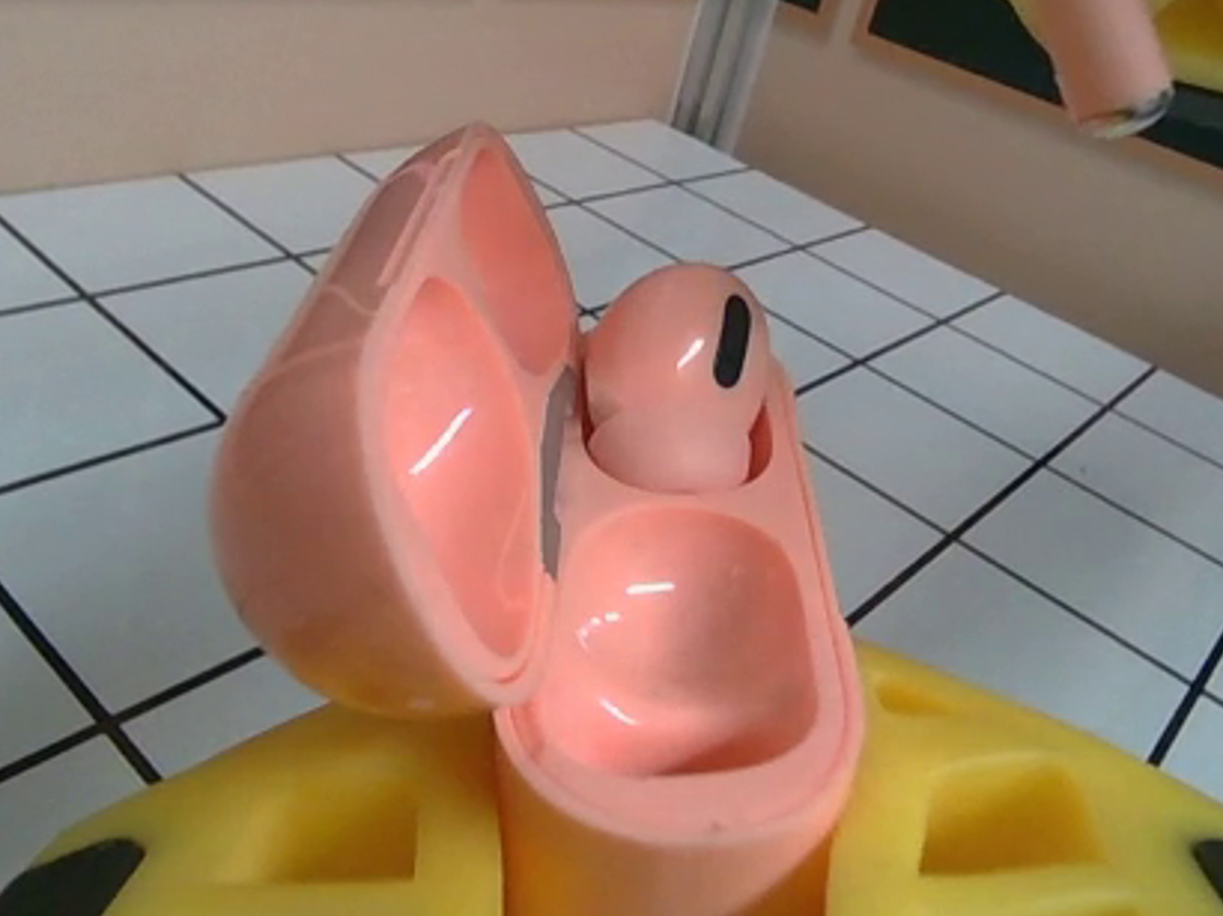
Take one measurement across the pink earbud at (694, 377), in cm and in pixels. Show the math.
True span ≈ 1.5 cm
Opposite edges: (586, 377), (768, 377)
Span in the image = 768 - 586 = 182 px
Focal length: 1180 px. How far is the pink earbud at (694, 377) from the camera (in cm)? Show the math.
Depth = focal length × true span / span in the image = 1180 × 1.5 / 182 = 9.7 cm
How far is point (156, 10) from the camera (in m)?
0.552
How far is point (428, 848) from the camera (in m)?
0.062
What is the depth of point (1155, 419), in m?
0.625
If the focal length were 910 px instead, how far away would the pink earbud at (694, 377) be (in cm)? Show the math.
Depth = focal length × true span / span in the image = 910 × 1.5 / 182 = 7.5 cm
